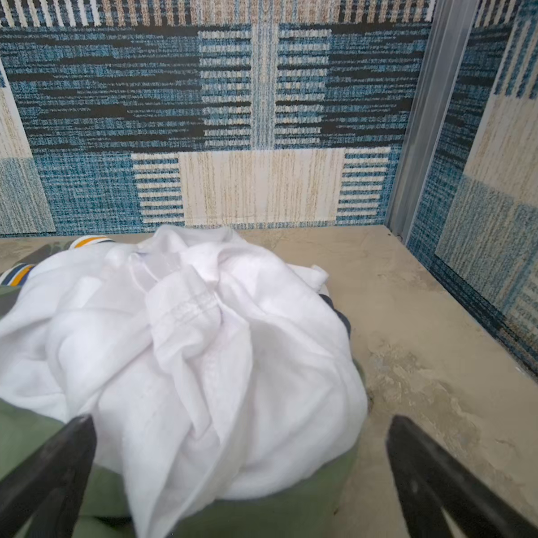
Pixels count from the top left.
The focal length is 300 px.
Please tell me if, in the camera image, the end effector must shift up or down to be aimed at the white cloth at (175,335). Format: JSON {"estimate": "up"}
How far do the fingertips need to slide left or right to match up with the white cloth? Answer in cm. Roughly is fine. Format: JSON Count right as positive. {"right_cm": -2}
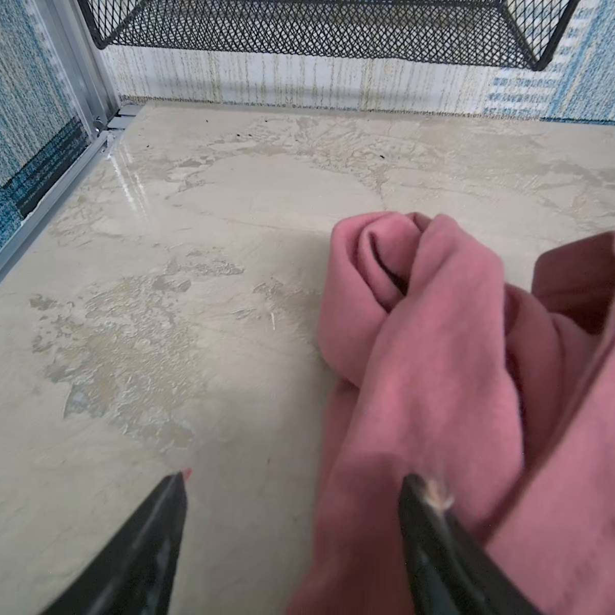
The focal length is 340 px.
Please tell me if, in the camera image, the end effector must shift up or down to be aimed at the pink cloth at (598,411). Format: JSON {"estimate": "up"}
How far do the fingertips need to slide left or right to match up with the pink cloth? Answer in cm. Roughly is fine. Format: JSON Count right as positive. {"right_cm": 7}
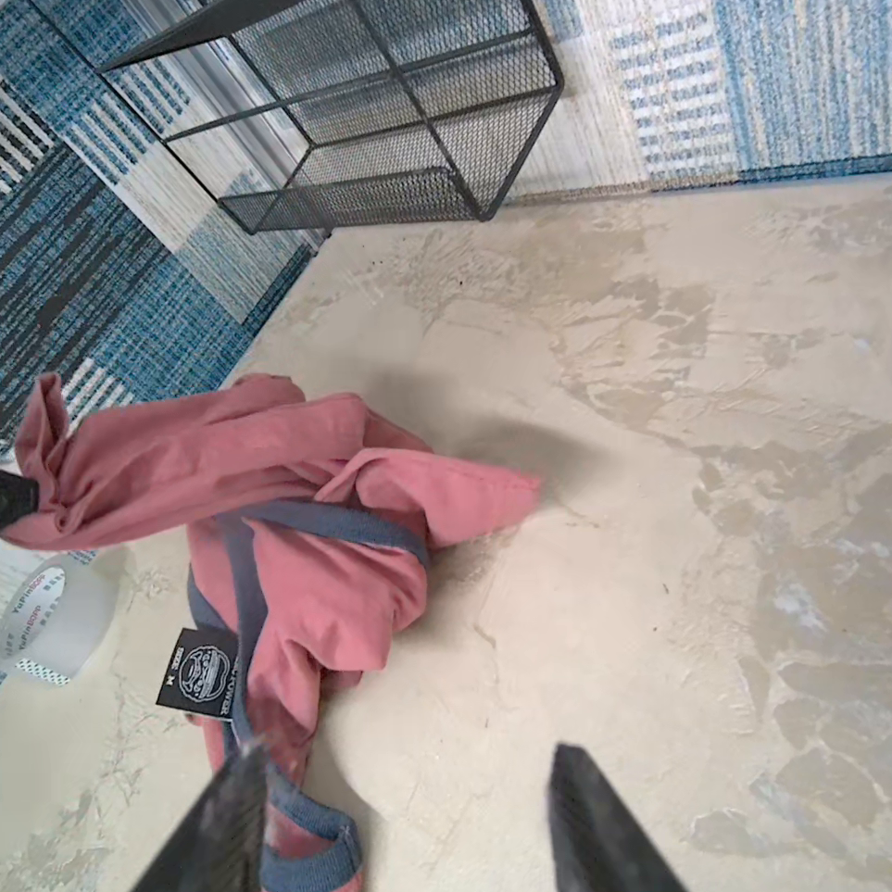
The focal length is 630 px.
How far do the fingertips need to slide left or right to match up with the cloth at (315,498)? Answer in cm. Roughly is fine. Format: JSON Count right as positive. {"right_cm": -5}
